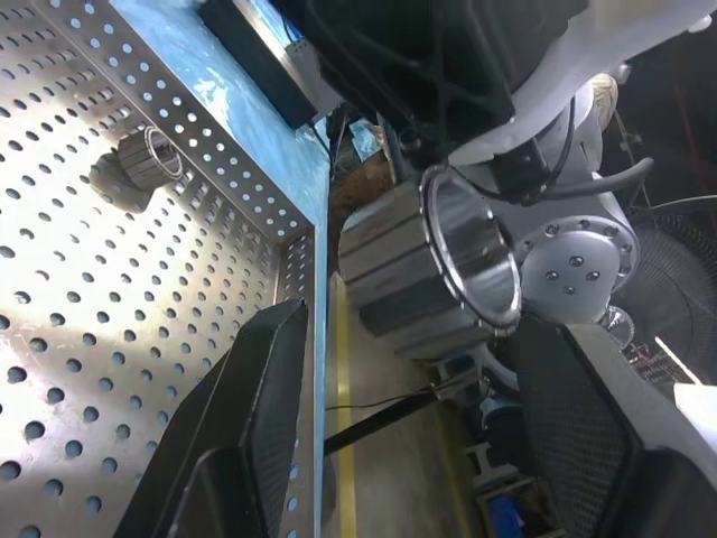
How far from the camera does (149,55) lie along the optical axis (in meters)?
0.299

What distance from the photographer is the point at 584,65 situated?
104 millimetres

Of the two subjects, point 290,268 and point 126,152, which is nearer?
point 126,152

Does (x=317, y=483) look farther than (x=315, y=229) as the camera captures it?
No

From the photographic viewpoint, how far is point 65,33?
0.913ft

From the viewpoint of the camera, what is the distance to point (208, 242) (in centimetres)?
29.7

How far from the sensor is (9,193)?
0.191 metres

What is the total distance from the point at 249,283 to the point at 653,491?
0.912ft

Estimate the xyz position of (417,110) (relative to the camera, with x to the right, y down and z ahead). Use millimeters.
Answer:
(10, -27, 72)

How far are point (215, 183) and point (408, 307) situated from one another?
0.970ft

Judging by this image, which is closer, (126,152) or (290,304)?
(290,304)

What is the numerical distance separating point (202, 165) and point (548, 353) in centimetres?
30.7

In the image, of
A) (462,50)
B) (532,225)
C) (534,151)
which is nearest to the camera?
(462,50)

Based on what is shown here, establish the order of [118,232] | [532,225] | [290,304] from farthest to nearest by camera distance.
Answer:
1. [118,232]
2. [532,225]
3. [290,304]

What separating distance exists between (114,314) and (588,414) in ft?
0.655

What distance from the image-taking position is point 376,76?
0.218 feet

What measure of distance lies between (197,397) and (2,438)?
11.5 centimetres

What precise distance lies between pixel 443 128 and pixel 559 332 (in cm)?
4.3

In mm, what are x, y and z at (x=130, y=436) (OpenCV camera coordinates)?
(-91, 64, 174)

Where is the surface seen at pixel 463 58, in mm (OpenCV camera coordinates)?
(15, -32, 64)

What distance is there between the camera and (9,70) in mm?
225

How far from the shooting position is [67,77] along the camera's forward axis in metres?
0.261

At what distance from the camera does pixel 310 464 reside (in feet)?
0.705
